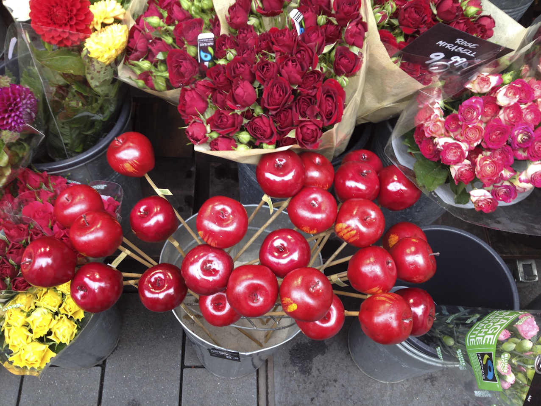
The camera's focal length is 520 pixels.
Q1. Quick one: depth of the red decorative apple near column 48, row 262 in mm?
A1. roughly 643 millimeters

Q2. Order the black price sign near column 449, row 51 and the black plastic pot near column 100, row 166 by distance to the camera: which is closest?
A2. the black price sign

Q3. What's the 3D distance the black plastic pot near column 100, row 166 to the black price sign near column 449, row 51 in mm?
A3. roughly 593 millimeters

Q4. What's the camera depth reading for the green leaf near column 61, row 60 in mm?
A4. roughly 773 millimeters

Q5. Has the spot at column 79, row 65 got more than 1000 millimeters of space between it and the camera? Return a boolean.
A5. false

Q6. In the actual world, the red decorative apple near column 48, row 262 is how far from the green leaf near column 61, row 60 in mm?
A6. roughly 316 millimeters

